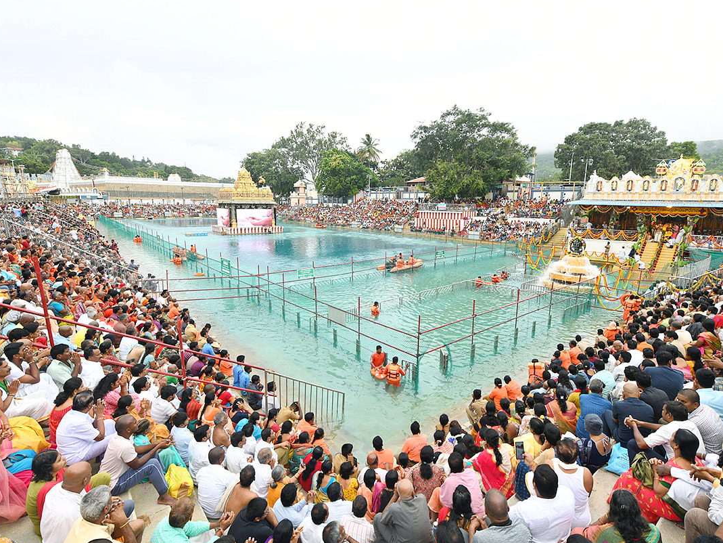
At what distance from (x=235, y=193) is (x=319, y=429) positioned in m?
51.2

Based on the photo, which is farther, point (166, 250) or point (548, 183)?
point (548, 183)

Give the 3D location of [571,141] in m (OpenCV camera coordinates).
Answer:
(30.31, -18.71, 53.78)

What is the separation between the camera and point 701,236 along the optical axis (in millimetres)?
25693

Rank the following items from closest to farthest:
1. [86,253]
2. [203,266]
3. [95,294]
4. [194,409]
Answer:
1. [194,409]
2. [95,294]
3. [86,253]
4. [203,266]

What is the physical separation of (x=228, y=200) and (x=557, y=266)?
44.1 meters

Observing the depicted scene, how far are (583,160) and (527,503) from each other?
60.9m

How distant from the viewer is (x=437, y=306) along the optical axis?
1789 centimetres

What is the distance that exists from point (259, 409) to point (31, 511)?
4839 mm

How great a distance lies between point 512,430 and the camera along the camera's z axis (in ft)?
18.3

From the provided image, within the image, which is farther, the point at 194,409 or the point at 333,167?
the point at 333,167

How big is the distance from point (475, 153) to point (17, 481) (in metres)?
50.5

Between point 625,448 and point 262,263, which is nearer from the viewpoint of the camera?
point 625,448

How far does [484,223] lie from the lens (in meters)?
45.3

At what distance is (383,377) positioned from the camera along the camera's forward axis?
11.1m

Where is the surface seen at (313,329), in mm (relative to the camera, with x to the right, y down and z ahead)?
(-1904, 2322, 15200)

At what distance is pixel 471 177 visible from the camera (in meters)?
47.4

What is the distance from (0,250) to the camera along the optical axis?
1371 cm

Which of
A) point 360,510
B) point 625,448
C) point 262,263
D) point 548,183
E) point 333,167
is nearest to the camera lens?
point 360,510

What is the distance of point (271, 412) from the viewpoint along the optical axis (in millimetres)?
6668

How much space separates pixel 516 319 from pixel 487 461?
386 inches

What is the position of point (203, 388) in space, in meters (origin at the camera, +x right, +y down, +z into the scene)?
(-3.30, 2.46, 8.00)

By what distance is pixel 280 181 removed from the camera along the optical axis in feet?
263
